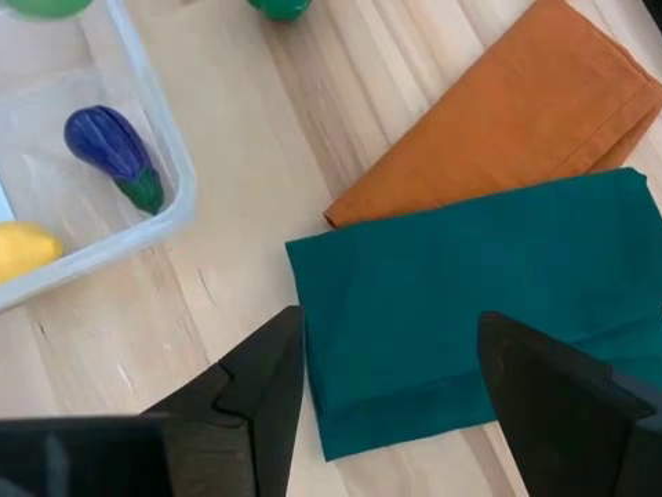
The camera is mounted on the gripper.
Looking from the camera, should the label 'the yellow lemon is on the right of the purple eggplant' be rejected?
yes
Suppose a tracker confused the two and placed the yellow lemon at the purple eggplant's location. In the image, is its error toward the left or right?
right
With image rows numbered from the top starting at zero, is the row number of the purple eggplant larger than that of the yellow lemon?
no
